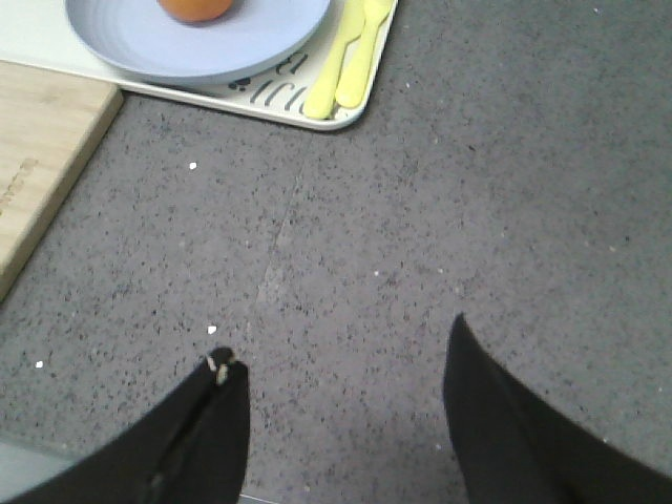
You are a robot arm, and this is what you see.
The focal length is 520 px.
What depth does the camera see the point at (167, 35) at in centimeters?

45.4 centimetres or so.

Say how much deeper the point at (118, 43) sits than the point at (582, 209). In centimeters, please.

7.8 centimetres, approximately.

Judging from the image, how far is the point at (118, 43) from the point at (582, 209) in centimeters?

Roughly 39.8 centimetres.

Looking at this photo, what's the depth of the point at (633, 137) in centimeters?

Its depth is about 40.3 centimetres.

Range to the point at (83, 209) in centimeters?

About 36.6 centimetres.

